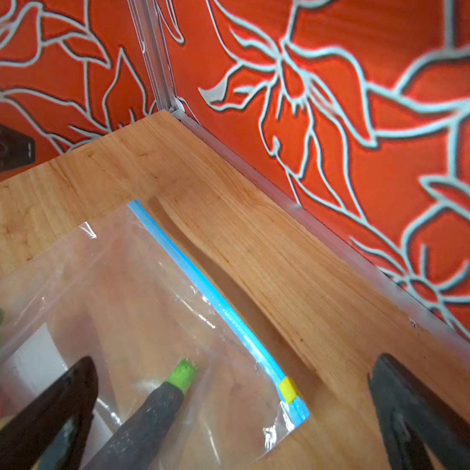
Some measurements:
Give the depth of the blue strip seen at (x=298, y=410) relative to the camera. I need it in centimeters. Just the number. 19.6
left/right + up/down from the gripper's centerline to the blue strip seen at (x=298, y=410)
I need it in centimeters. right 4.4 / down 11.8
